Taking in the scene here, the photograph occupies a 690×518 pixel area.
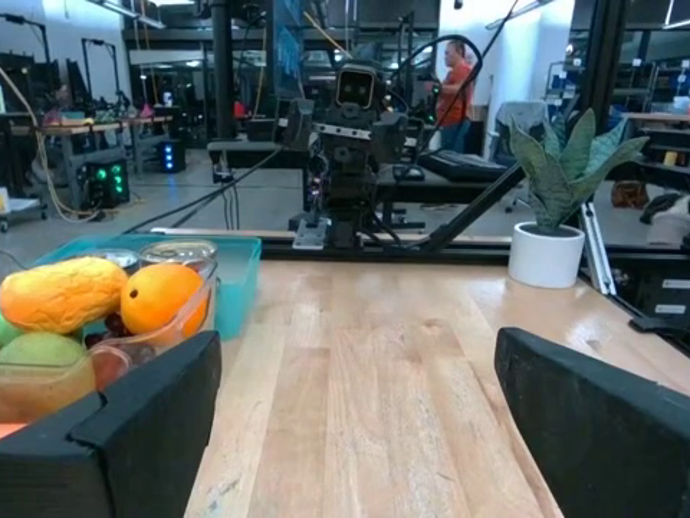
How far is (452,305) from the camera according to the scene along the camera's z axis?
0.60m

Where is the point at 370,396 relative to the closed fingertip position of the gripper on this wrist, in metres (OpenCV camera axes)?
(0.019, 0.102, 0.304)

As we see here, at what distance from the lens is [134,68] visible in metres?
4.59

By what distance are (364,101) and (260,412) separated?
0.40 meters

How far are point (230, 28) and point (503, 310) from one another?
0.98 meters

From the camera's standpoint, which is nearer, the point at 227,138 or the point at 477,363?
the point at 477,363

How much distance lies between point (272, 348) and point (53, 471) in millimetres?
445

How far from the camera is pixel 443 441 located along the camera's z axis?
0.36 m

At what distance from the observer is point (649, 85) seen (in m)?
4.36

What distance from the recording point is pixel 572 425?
0.08 metres

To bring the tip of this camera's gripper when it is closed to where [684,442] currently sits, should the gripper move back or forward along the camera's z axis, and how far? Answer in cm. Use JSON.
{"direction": "back", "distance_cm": 4.9}

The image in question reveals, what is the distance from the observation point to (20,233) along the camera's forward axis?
3432 millimetres

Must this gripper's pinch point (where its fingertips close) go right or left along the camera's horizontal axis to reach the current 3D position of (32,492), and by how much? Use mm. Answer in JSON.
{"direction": "left", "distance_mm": 35}

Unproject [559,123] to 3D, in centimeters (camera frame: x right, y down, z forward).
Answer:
(29.9, -19.0, 66.9)

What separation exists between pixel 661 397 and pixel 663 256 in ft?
2.71

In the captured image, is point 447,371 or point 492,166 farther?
point 492,166

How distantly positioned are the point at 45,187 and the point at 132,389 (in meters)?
4.87

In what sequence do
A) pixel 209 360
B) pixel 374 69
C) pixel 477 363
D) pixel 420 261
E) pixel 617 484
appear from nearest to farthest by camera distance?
pixel 617 484
pixel 209 360
pixel 477 363
pixel 374 69
pixel 420 261

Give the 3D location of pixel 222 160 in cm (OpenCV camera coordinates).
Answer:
(-33.3, -26.6, 124.1)

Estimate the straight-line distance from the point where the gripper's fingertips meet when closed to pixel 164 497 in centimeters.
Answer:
5.2

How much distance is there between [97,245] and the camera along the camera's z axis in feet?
2.01

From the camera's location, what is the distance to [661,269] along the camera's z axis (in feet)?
2.50

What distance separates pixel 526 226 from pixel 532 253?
59 millimetres

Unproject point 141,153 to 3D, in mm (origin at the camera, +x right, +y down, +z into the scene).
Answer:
(-2083, -1081, 4639)

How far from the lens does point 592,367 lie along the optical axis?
0.08m

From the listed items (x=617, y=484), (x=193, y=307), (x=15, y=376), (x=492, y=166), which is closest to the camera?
(x=617, y=484)

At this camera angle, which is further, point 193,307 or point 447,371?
point 447,371
